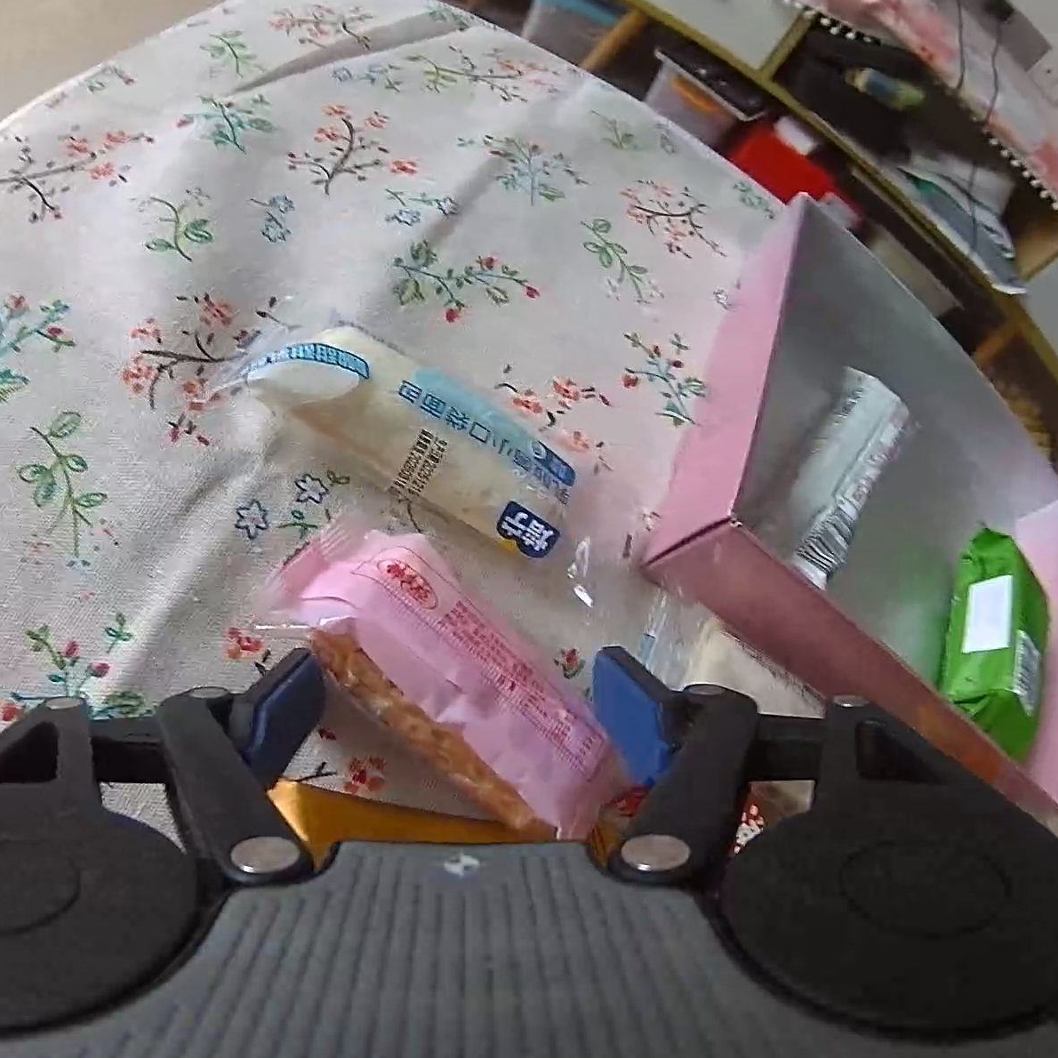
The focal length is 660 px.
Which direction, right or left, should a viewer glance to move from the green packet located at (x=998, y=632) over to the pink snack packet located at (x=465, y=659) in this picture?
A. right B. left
B
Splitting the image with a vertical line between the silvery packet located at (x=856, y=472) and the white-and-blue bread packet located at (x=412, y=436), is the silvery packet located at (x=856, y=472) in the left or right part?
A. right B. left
A
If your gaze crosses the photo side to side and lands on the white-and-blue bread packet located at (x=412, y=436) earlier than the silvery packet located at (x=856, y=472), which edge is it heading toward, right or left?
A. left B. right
B
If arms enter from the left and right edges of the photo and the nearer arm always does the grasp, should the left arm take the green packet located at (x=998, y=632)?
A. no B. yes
A
